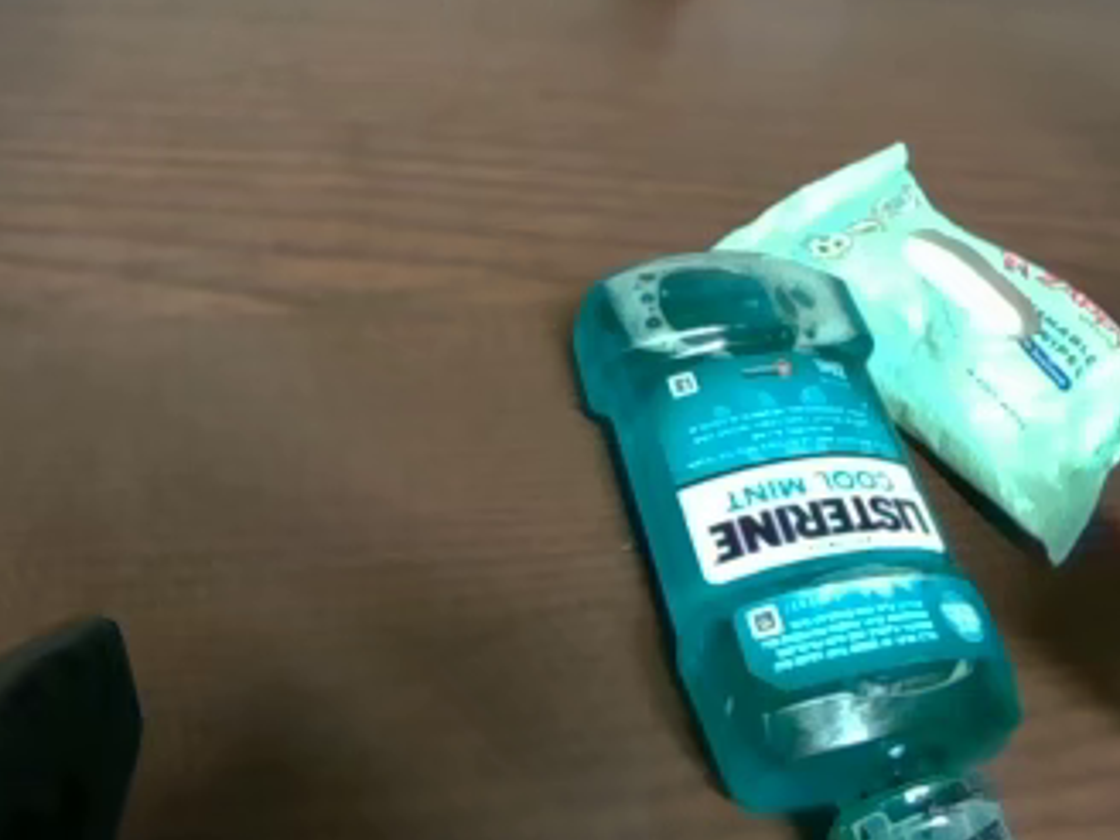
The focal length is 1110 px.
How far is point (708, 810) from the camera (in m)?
0.224
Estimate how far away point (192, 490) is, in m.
0.250
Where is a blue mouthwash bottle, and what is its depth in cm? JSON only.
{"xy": [834, 636], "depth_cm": 21.3}
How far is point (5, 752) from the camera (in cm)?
8.1
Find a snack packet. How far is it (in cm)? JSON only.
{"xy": [1015, 380], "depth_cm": 28.7}
